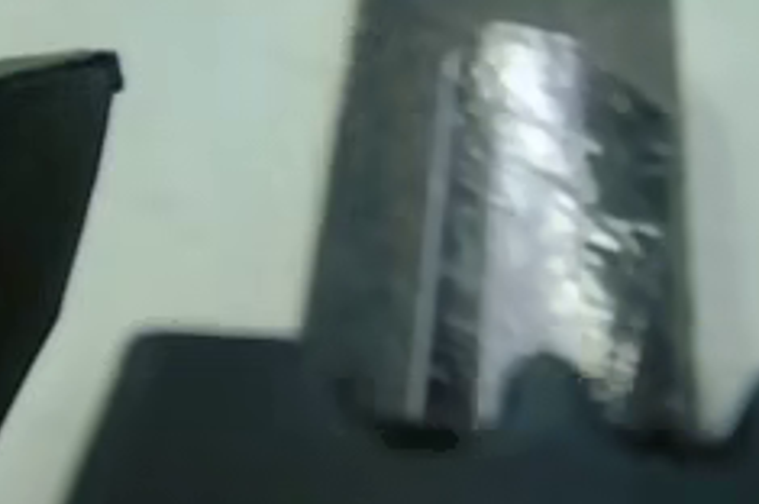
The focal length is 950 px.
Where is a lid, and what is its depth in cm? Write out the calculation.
Location: (502, 205)
Opposite edges: (324, 202), (682, 186)
Apparent size = sqrt((682 - 324)^2 + (202 - 186)^2) = 358 px
Actual size: about 5.2 cm
Distance from the camera = focal length * actual size / apparent size = 950 * 5.2 / 358 = 13.8 cm
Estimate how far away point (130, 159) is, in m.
0.165
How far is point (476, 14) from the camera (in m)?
0.152
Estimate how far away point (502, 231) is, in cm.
13.2
